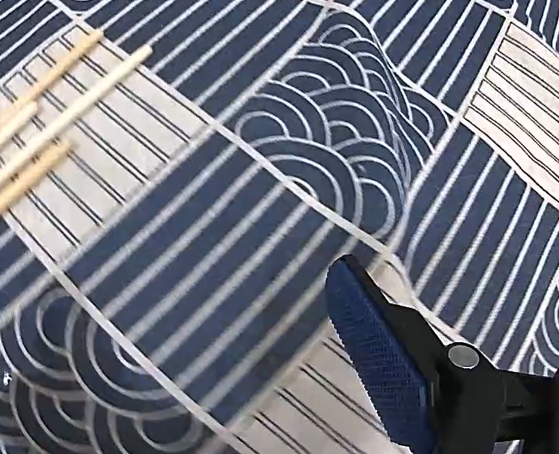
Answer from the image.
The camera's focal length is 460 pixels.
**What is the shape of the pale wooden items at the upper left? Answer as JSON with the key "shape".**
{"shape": "long thin rods"}

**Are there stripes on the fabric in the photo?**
Yes, many patches of the fabric are striped.

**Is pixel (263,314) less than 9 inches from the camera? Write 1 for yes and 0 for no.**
1

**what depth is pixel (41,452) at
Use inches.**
Approximately 4.6 inches.

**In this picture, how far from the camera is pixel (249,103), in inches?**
Roughly 6.4 inches from the viewpoint.

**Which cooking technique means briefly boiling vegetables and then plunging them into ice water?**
Blanching

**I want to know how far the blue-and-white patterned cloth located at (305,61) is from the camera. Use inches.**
Roughly 6.7 inches from the viewpoint.

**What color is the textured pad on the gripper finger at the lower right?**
Dark blue

